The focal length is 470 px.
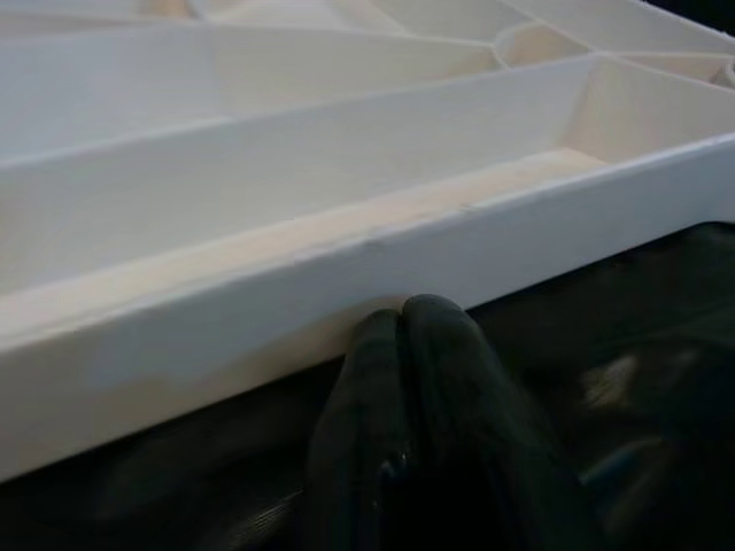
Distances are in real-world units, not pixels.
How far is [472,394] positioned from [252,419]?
0.158 feet

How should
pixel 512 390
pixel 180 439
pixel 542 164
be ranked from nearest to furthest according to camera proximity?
pixel 512 390
pixel 180 439
pixel 542 164

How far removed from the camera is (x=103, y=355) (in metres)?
0.068

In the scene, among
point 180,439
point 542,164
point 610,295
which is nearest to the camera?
point 180,439

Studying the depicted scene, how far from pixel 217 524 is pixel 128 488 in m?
0.018

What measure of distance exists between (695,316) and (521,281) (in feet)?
0.150

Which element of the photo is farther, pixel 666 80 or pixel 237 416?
pixel 666 80

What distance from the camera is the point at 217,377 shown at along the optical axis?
0.085m

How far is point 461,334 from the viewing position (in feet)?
0.238

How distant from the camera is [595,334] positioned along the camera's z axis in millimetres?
102

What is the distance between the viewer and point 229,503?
8.0cm

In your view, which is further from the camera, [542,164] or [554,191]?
[542,164]

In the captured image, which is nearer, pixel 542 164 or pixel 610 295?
pixel 610 295

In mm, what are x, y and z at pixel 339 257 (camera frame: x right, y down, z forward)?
(-5, -2, 78)

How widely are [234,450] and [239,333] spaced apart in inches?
0.95

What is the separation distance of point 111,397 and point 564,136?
0.523 ft

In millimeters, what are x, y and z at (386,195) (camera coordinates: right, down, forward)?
(6, -24, 152)

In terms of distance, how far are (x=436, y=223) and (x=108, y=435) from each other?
0.070 metres

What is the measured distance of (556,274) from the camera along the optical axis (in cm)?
12.0

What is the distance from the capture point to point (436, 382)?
65mm

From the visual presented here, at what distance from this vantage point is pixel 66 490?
0.080 m

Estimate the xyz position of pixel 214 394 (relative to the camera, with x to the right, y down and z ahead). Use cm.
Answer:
(-2.9, 2.4, 8.8)

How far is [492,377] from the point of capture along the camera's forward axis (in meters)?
0.064
